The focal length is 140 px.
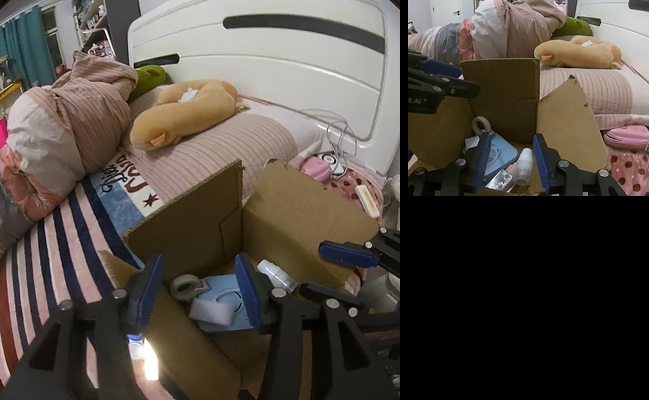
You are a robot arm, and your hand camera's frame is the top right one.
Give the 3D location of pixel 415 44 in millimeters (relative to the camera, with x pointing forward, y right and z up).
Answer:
(538, -612, 309)

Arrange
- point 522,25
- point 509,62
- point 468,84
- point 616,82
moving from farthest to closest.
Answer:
point 522,25, point 616,82, point 509,62, point 468,84

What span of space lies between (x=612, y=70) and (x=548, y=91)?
231 mm

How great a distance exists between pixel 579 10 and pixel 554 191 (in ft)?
4.810

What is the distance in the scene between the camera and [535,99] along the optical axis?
225 millimetres

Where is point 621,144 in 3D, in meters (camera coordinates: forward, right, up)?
(0.246, 0.211, -0.100)

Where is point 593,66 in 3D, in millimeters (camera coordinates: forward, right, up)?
(413, 215, 101)

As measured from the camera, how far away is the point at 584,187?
0.212 feet

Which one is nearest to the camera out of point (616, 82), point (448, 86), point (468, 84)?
point (448, 86)

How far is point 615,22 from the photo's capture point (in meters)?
0.557

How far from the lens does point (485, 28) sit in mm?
534

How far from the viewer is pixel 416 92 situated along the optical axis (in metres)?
0.064

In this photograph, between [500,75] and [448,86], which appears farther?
[500,75]

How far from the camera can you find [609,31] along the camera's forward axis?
633 millimetres

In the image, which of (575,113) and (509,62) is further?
(509,62)

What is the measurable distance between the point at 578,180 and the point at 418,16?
3686mm

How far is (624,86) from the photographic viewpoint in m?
0.287

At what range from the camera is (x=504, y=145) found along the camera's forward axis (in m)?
0.237

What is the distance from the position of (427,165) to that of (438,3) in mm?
3834

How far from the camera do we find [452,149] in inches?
7.87

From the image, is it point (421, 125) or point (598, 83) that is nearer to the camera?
point (421, 125)

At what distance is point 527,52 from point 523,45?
0.047 meters

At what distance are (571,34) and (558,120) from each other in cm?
74.0
